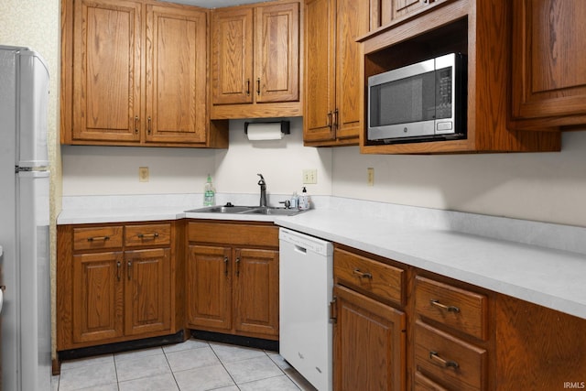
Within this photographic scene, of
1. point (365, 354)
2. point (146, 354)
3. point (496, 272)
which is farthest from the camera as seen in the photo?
point (146, 354)

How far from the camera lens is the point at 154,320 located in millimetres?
2916

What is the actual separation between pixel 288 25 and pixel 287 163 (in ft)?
3.15

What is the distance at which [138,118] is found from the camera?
10.1 ft

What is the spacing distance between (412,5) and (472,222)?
100cm

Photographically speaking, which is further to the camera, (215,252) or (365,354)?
(215,252)

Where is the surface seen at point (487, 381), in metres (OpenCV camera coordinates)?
(0.56, 0.54, 1.32)

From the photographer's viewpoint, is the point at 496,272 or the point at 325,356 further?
the point at 325,356

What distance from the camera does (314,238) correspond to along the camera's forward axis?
2252mm

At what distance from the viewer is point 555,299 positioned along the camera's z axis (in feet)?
3.63

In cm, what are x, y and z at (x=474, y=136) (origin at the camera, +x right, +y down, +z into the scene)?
(63, -20, 159)

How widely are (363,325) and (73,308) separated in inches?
71.7

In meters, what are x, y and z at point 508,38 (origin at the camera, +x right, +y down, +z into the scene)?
(0.76, -0.55, 1.60)

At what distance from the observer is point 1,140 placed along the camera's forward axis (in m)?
1.58

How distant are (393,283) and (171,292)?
5.68 feet

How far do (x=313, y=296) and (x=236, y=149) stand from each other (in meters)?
1.59

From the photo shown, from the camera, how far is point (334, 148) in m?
3.22

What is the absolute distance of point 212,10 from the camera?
3.20 m

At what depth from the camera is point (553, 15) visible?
144 centimetres

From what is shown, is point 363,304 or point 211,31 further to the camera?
point 211,31

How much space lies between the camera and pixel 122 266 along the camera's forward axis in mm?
2814

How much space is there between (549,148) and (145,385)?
2.25 meters

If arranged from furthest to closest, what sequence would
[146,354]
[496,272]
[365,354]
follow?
[146,354] → [365,354] → [496,272]
